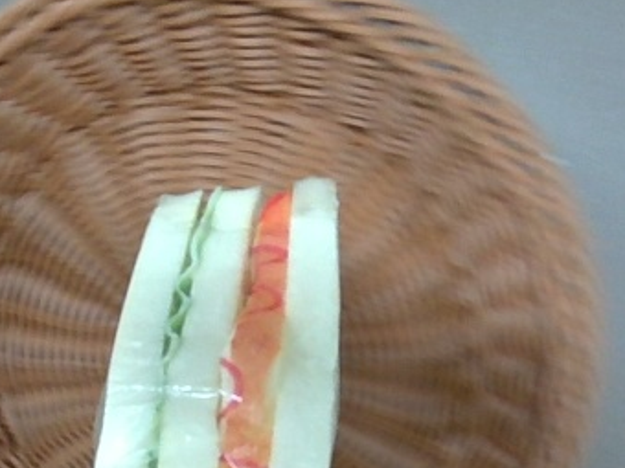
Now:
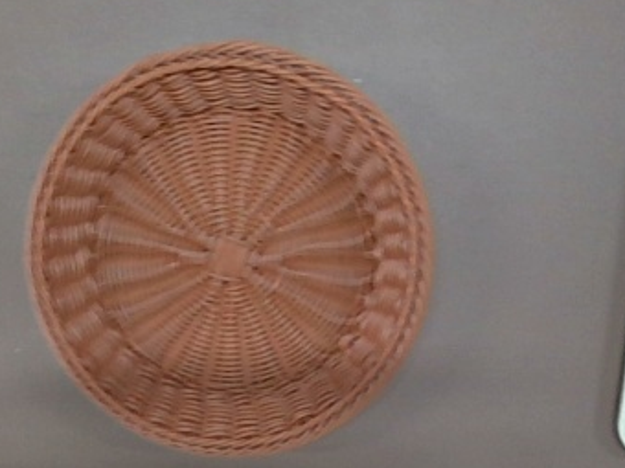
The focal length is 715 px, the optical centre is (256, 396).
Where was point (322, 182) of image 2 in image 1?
[422, 303]
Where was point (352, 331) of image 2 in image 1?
out of view
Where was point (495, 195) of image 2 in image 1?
out of view
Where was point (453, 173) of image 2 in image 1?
out of view
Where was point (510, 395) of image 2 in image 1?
out of view
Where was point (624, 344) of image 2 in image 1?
out of view
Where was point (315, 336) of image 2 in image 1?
out of view
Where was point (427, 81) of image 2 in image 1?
out of view
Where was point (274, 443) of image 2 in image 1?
out of view
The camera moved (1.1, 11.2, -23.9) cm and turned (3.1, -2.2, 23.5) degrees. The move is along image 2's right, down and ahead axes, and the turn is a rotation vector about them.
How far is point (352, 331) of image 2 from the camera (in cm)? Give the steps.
Same point in image 1: out of view, so can't triangulate
Depth by eye ~ 55.6 cm
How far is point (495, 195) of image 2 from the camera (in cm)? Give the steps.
Same point in image 1: out of view, so can't triangulate
Depth by eye ~ 54.2 cm
